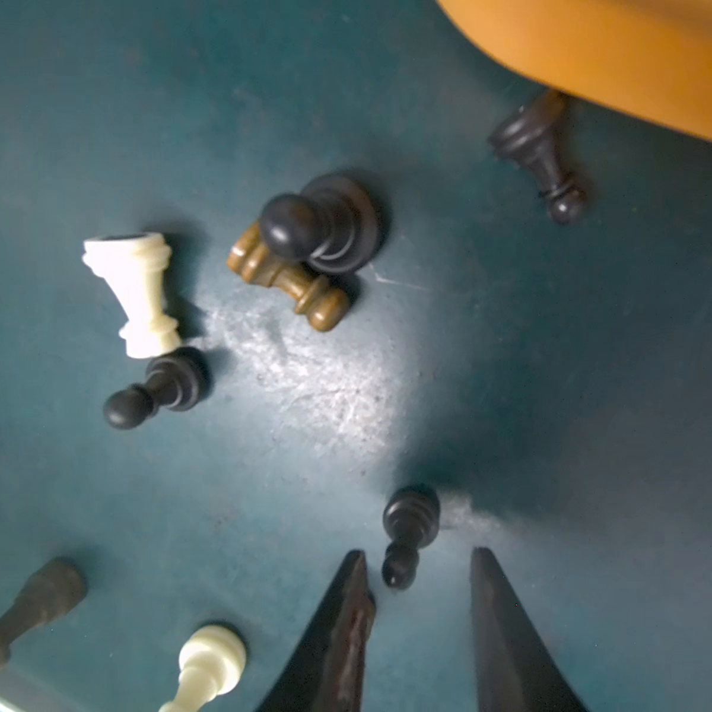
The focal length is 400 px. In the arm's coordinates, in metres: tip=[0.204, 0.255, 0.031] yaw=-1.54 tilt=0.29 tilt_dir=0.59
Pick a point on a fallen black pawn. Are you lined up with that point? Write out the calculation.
Fallen black pawn: at (409, 529)
Spot straight below the gripper: (408, 566)
Error right in the image ≈ -0.002 m
Error up in the image ≈ 0.003 m
Image right, in the arm's axes = (cos(yaw), sin(yaw)) = (cos(-1.54), sin(-1.54)) = (0.031, -1.000)
Image up, in the arm's axes = (-sin(yaw), cos(yaw)) = (1.000, 0.031)
Move = error right × image right + error up × image up = -0.002 × (0.031, -1.000) + 0.003 × (1.000, 0.031) = (0.003, 0.002) m
New position = tip + move = (0.204, 0.255) + (0.003, 0.002) = (0.207, 0.257) m
Distance to move = √(0.003² + 0.002²) = 0.004 m
Lined up (within 0.02 m)? 0.004 < 0.02, so yes
